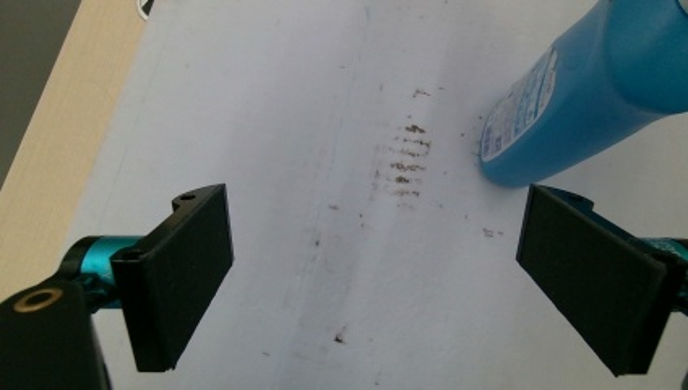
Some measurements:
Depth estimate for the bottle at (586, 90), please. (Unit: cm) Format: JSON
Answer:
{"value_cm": 15.8}
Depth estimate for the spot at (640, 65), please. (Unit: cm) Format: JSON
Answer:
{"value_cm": 13.4}
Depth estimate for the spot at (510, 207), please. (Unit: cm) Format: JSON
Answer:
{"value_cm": 28.4}
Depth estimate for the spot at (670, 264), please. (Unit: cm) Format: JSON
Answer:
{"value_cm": 6.2}
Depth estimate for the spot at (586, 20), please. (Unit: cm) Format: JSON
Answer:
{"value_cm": 16.6}
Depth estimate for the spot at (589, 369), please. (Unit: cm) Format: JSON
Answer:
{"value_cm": 26.1}
